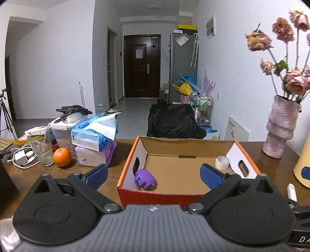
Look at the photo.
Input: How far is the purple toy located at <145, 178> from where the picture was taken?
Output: 32.6cm
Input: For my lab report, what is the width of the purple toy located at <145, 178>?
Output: 5.0cm
